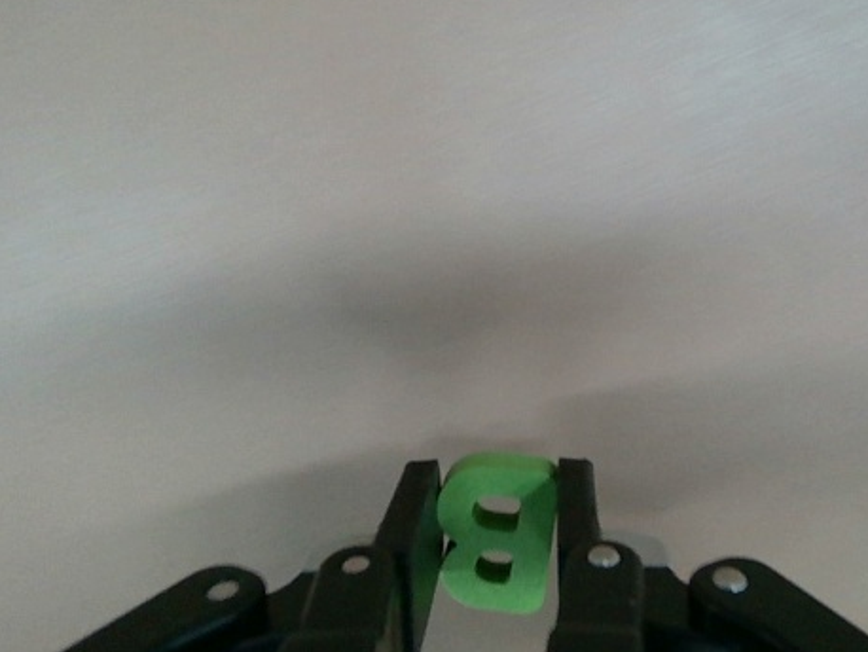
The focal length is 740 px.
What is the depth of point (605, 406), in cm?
18.9
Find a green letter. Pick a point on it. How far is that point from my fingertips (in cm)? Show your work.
Where the fingertips would meet: pixel (497, 499), depth ≈ 16.4 cm
Green letter: pixel (493, 571), depth ≈ 14.5 cm
Ahead = object depth − fingertip depth = 14.5 − 16.4 = -1.9 cm
Right of the fingertips ≈ 0.0 cm
Down from the fingertips ≈ 0.8 cm
Straight-line distance = √(ahead² + right² + down²) = √((-1.9)² + 0.0² + 0.8²) = 2.1 cm
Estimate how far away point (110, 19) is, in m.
0.190
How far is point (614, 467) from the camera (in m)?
0.190
